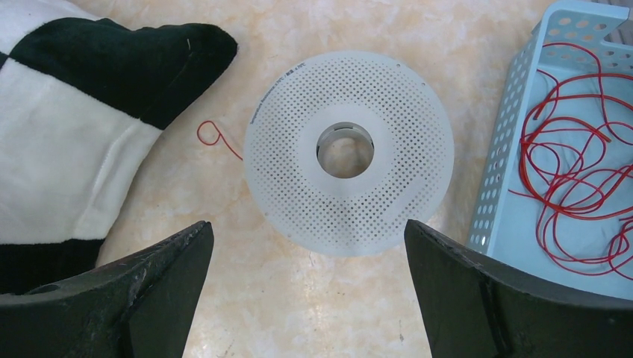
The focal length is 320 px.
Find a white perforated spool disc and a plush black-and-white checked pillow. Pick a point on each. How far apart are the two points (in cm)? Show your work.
White perforated spool disc: pixel (341, 216), depth ≈ 30.0 cm
Plush black-and-white checked pillow: pixel (99, 80), depth ≈ 28.1 cm
Offset in the image plane ≈ 24.6 cm
Depth offset = 30.0 - 28.1 = 1.9 cm
Distance = √(offset in the image plane² + depth offset²) = √(24.6² + 1.9²) = 24.7 cm
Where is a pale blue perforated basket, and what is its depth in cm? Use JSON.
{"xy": [578, 22], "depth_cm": 28.8}
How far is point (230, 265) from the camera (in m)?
0.38
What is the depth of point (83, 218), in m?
0.33
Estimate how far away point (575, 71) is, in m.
0.35
